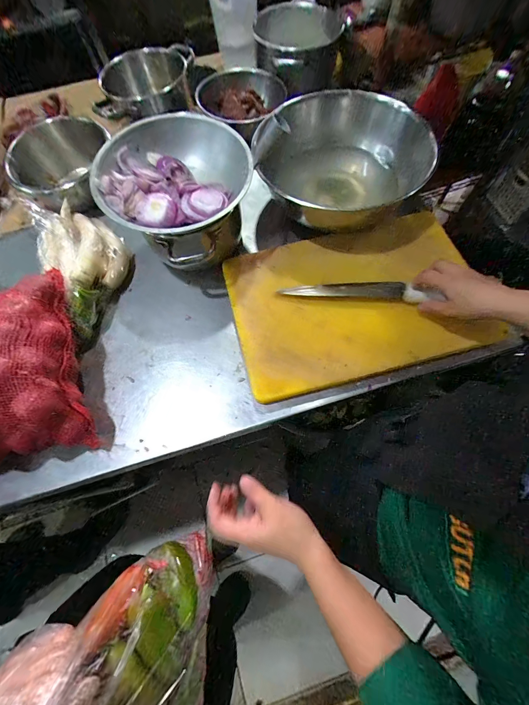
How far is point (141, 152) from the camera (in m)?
0.478
